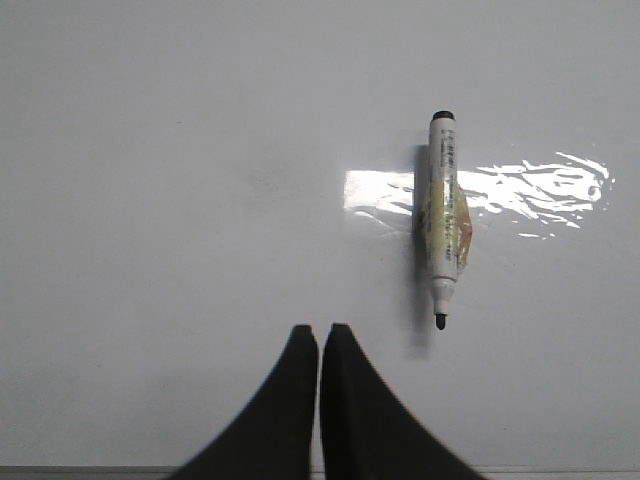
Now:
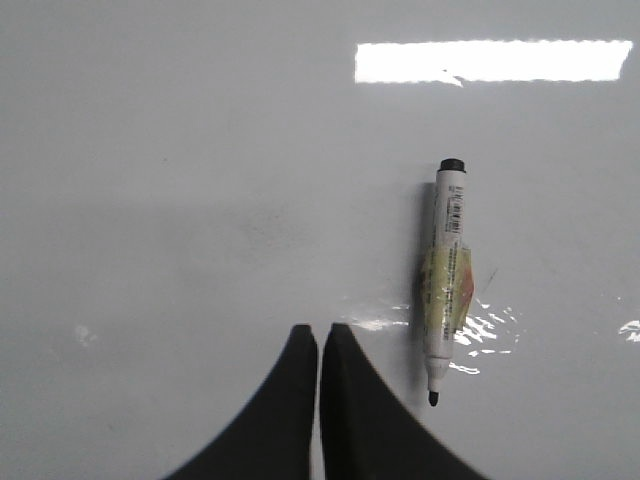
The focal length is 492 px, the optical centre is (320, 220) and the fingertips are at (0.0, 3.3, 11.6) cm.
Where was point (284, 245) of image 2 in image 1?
[289, 194]
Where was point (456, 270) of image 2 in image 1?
[454, 199]
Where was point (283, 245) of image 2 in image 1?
[288, 194]
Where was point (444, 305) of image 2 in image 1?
[444, 229]
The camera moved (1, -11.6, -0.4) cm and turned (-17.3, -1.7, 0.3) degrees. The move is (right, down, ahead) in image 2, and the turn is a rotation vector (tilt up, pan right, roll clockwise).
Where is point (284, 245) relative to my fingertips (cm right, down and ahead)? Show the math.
Match in image 1: (289, 194)
Lens distortion: small
With the camera's turn undone = (289, 194) rotated by (17.3, 1.7, -0.3) degrees = (302, 38)
Shift in y = 38 − 245 = -207 px
Pixels from centre = 38 − 220 = -182 px
Depth = (focal length × move down − pixels from centre × move ahead) / shift = (492 × (-11.6) − (-182) × (-0.4)) / (-207) = (-5707.2 − 72.8) / (-207) = -5780 / (-207) = 27.9 cm
Right of the camera = (x − centre x) × depth / focal length = (284 − 320) × 27.9 / 492 = -2.0 cm
Down from the camera = (y − centre y) × depth / focal length = (245 − 220) × 27.9 / 492 = 1.4 cm
From the fingertips = (right, down, depth) − fingertips = (-2.0, 1.4, 27.9) − (0.0, 3.3, 11.6) = (-2.0, -1.9, 16.3) cm
Between the fingers? no
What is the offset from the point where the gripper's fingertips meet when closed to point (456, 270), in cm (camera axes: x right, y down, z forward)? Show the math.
Match in image 1: (454, 199)
Lens distortion: small
With the camera's turn undone = (454, 199) rotated by (17.3, 1.7, -0.3) degrees = (478, 42)
Shift in y = 42 − 270 = -228 px
Pixels from centre = 42 − 220 = -178 px
Depth = (focal length × move down − pixels from centre × move ahead) / shift = (492 × (-11.6) − (-178) × (-0.4)) / (-228) = (-5707.2 − 71.2) / (-228) = -5778.4 / (-228) = 25.3 cm
Right of the camera = (x − centre x) × depth / focal length = (456 − 320) × 25.3 / 492 = 7.0 cm
Down from the camera = (y − centre y) × depth / focal length = (270 − 220) × 25.3 / 492 = 2.6 cm
From the fingertips = (right, down, depth) − fingertips = (7.0, 2.6, 25.3) − (0.0, 3.3, 11.6) = (7.0, -0.7, 13.7) cm
Between the fingers? no
